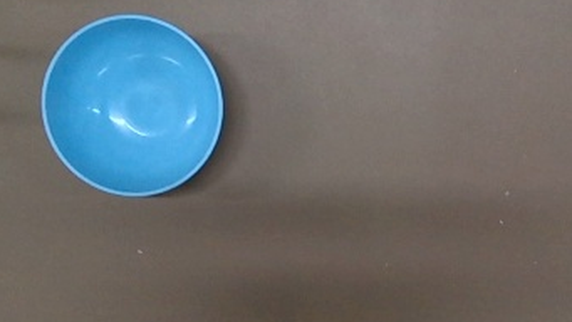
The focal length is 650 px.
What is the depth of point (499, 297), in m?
0.549
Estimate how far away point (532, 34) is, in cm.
52.8
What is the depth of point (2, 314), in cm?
54.9
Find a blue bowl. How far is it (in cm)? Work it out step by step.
Pixel: (130, 106)
Opposite edges: (41, 106), (223, 106)
Span in the image = 223 - 41 = 182 px
True span: about 13.4 cm
Distance from the camera = focal length * true span / span in the image = 650 * 13.4 / 182 = 47.9 cm
